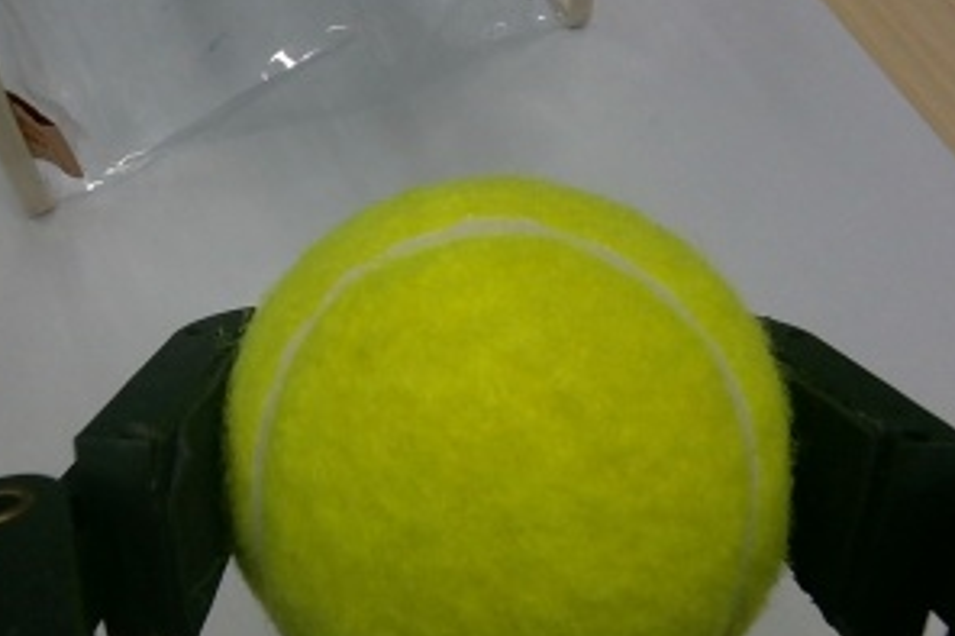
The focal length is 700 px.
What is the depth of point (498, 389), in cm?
6.2
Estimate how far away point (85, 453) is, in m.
0.07
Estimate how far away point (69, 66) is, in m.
0.28
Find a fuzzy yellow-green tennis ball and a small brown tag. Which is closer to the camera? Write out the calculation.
Fuzzy yellow-green tennis ball: pixel (511, 427), depth ≈ 6.2 cm
Small brown tag: pixel (43, 133), depth ≈ 21.3 cm
Depths: 6.2 < 21.3
Answer: fuzzy yellow-green tennis ball
